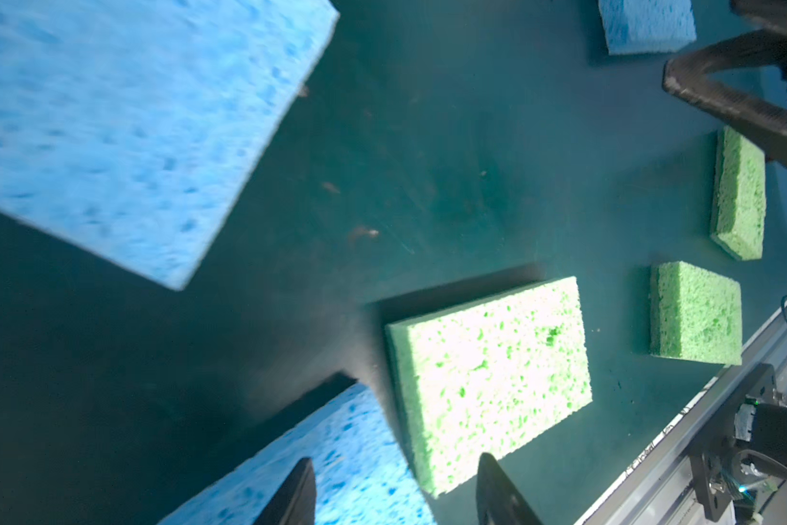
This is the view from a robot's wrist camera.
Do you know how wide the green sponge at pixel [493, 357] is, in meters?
Edge to edge, the green sponge at pixel [493, 357] spans 0.071 m.
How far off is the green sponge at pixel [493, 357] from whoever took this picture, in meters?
The distance between the lens and the green sponge at pixel [493, 357] is 0.154 m.
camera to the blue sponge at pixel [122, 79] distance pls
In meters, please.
Along the camera's viewing axis, the blue sponge at pixel [122, 79] is 0.096 m out.
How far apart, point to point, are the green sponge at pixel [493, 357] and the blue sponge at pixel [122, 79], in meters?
A string stretched from the green sponge at pixel [493, 357] to the blue sponge at pixel [122, 79] would measure 0.167 m.
